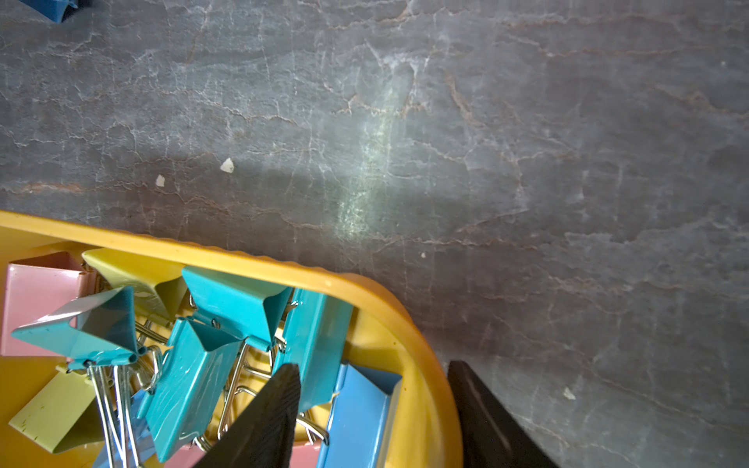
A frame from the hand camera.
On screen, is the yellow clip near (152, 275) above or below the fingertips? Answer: The yellow clip near (152, 275) appears above the fingertips in the picture.
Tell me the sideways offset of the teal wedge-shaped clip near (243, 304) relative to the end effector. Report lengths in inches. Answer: The lateral move that lines the hand up with the teal wedge-shaped clip near (243, 304) is 2.4 inches left.
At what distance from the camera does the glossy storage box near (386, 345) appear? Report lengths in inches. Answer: From the lens, the glossy storage box is about 5.5 inches away.
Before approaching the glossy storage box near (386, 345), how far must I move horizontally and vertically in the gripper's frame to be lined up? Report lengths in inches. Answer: To line the gripper up with the glossy storage box near (386, 345) in its own frame, it should move 0.3 inches right and 1.0 inches down.
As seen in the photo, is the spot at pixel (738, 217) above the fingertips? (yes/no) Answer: Yes.
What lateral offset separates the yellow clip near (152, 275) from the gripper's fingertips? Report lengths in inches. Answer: Relative to the jaws, the side-to-side position of the yellow clip near (152, 275) is 4.6 inches left.
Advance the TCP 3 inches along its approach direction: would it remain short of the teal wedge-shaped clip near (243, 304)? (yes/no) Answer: No
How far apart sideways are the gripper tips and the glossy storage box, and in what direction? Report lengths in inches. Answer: To be in line with the glossy storage box, the fingertips should slide 0.3 inches right.
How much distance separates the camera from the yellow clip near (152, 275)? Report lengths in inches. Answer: The yellow clip near (152, 275) sits 5.5 inches from the camera.
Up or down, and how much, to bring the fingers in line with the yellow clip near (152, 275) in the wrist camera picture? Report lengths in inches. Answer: In the eye-in-hand camera, the up/down gap between the gripper's aim and the yellow clip near (152, 275) is 0.2 inches up.
